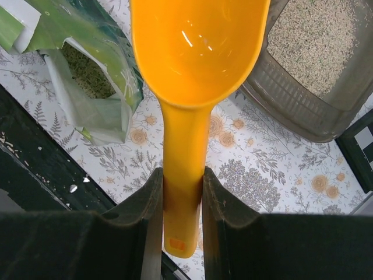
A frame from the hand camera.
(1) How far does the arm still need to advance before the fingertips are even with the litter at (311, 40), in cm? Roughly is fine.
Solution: 35 cm.
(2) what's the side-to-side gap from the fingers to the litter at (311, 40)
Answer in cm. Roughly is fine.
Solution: 24 cm right.
